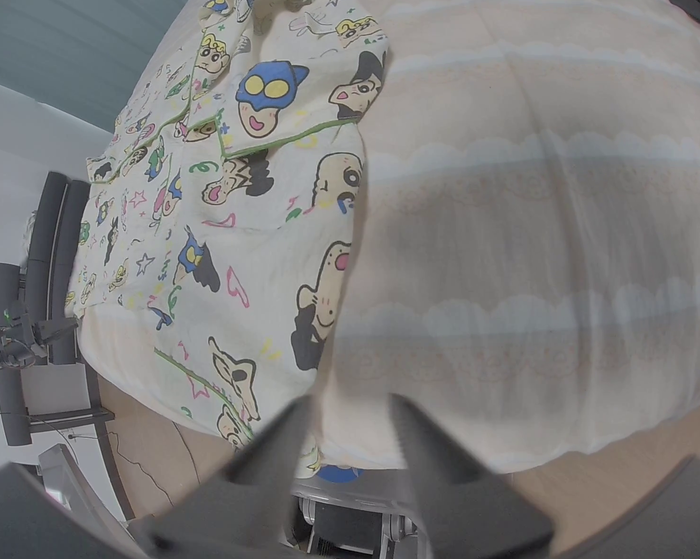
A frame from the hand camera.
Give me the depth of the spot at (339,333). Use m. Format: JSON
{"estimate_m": 0.119}
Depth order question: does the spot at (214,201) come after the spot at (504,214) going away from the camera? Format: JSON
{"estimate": true}
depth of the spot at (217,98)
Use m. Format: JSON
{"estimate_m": 0.150}
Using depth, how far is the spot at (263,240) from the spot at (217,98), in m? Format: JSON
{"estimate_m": 0.143}
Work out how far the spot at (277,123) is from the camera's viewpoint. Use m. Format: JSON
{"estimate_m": 0.128}
